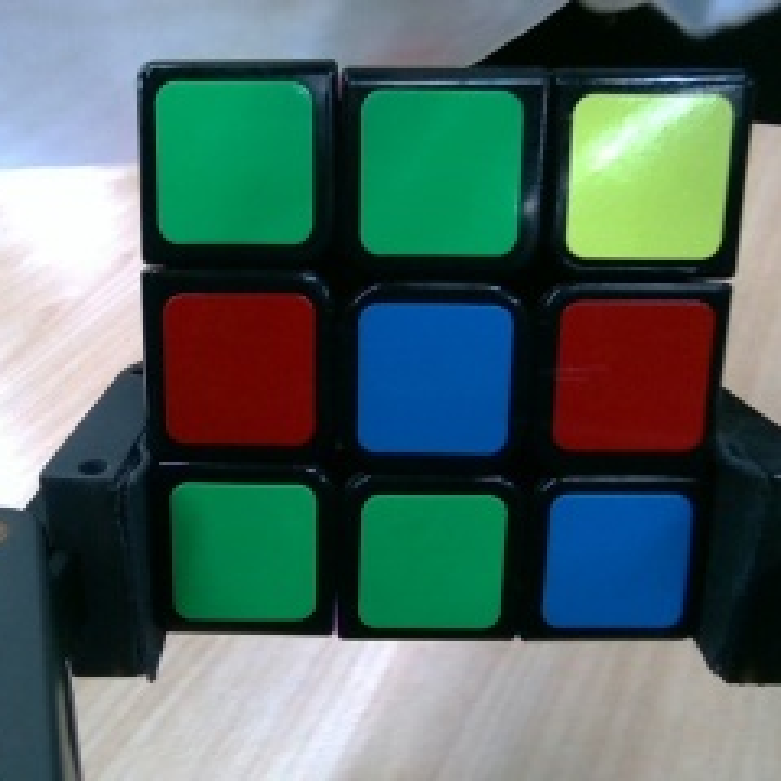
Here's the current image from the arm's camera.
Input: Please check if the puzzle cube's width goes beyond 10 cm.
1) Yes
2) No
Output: 2
